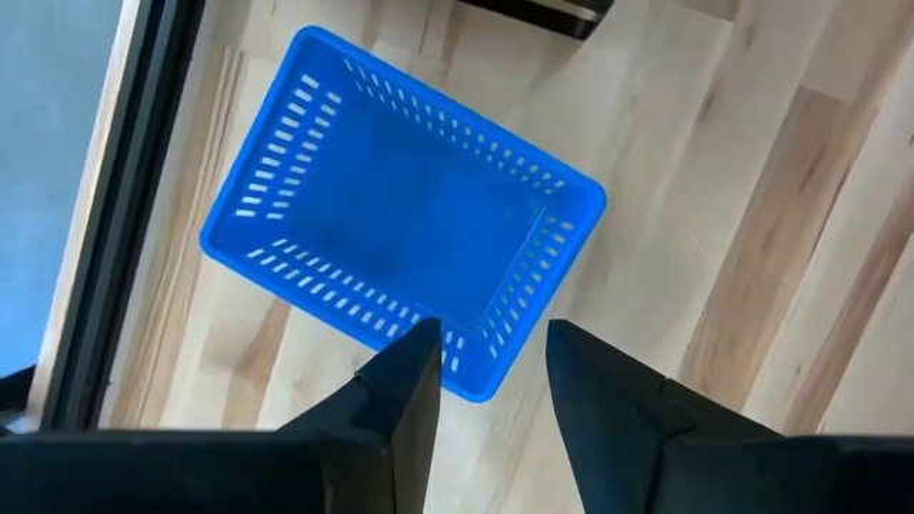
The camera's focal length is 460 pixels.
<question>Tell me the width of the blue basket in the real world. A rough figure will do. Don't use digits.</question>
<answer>one hundred fifty-four millimetres</answer>
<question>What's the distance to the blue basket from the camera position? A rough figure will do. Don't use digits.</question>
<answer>two hundred sixty-two millimetres</answer>
